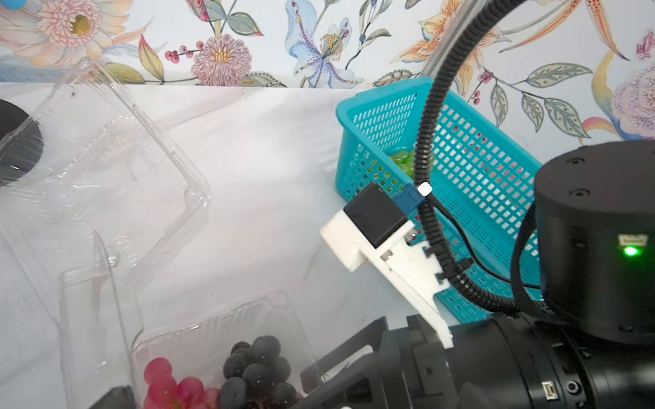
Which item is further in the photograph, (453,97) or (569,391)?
(453,97)

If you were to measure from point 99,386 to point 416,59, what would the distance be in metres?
0.732

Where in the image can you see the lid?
[107,290]

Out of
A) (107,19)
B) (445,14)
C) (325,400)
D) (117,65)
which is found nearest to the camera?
(325,400)

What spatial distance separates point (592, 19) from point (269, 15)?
49.3 cm

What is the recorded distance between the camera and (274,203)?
15.74 inches

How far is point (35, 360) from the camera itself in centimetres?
21.5

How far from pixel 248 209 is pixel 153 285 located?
0.430 ft

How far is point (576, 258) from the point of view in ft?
0.435

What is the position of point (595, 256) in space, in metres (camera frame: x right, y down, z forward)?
(0.094, 0.018, 0.127)

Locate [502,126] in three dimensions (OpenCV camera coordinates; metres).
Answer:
(0.332, -0.138, 0.682)

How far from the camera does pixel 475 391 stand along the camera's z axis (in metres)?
0.092

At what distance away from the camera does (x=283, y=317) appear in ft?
1.031

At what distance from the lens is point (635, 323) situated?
0.421 ft

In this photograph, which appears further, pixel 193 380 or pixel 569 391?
pixel 193 380

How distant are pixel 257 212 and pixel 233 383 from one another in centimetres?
20.9

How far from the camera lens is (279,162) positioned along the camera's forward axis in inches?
17.56

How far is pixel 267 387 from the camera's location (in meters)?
0.204
